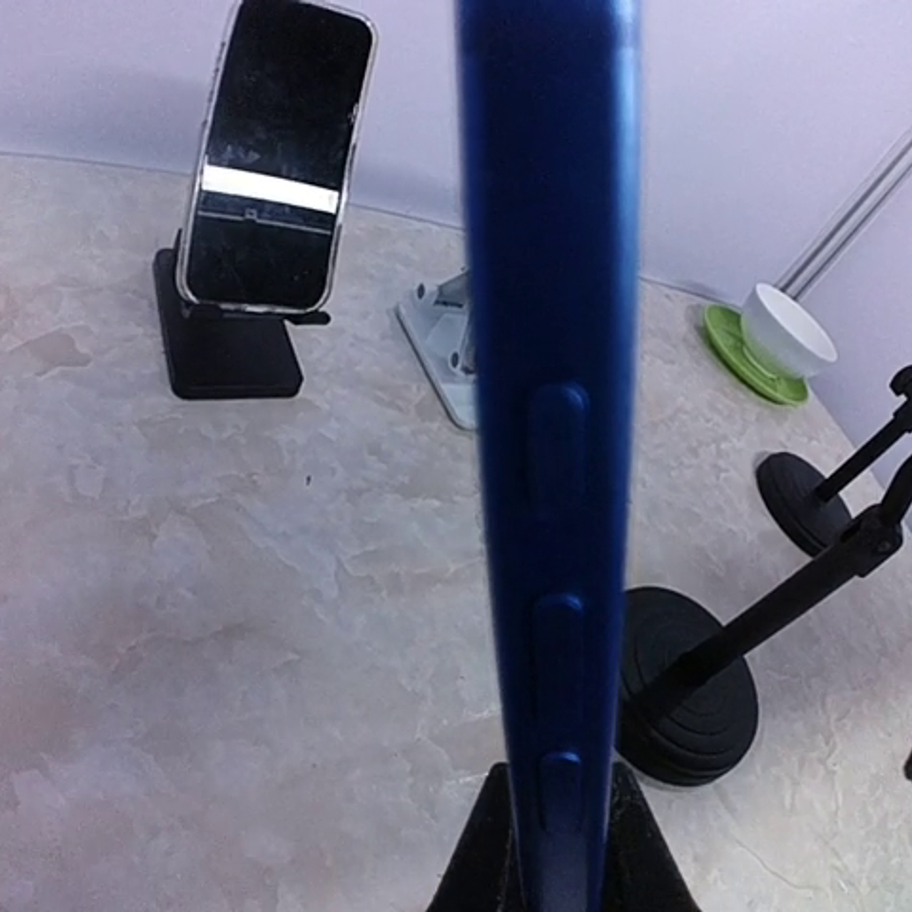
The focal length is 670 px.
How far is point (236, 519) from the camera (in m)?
0.268
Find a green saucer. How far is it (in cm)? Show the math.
Pixel: (724, 323)
Opposite edges: (705, 311), (796, 405)
Span in the image = √((796 - 705)² + (405 - 311)²) = 131 px
Physical span ≈ 14.1 cm
Depth = focal length × physical span / span in the image = 670 × 14.1 / 131 = 72.1 cm
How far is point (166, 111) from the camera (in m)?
0.381
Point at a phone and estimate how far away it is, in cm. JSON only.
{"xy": [276, 151], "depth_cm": 26.3}
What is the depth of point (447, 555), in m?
0.322
